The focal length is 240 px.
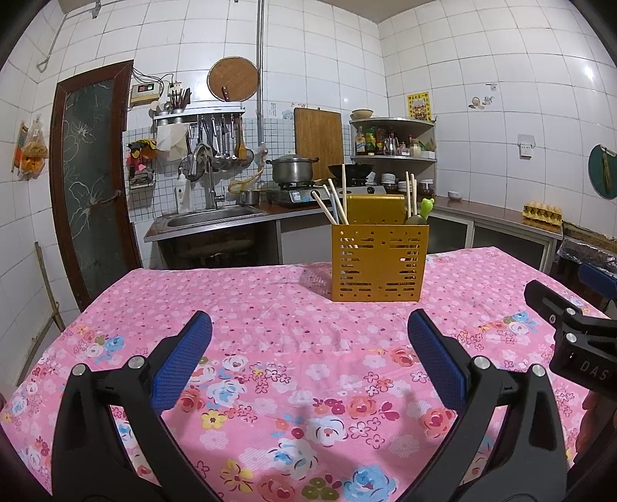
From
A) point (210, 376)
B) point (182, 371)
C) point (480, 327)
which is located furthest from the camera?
point (480, 327)

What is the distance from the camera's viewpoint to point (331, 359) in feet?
0.835

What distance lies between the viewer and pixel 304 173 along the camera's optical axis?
1336 mm

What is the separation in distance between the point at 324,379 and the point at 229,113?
1.527 metres

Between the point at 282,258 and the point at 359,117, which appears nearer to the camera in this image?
the point at 282,258

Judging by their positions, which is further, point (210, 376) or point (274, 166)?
point (274, 166)

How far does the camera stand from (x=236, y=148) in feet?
4.558

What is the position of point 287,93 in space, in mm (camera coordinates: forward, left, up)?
(1501, 155, 1125)

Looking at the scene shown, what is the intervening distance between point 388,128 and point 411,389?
2035mm

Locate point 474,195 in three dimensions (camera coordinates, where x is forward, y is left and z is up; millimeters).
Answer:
(1504, -1297, 391)

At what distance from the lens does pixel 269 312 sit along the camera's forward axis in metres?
0.348

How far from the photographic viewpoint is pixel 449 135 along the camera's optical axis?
155.8cm

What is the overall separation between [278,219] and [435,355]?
1.061m

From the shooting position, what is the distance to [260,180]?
5.155 feet

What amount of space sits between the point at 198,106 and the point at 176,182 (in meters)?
0.517

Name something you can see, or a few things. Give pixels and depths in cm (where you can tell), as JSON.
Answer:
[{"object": "green-handled utensil", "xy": [424, 207], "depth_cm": 32.2}, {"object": "brown door", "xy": [93, 185]}, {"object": "pink floral tablecloth", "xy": [270, 321], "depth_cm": 33.3}, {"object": "sink counter", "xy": [212, 216]}, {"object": "pot", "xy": [293, 170], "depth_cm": 130.6}, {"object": "orange slotted utensil holder", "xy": [380, 263], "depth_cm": 35.4}]

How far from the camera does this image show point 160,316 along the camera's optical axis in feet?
1.076

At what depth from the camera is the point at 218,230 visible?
1.049 meters
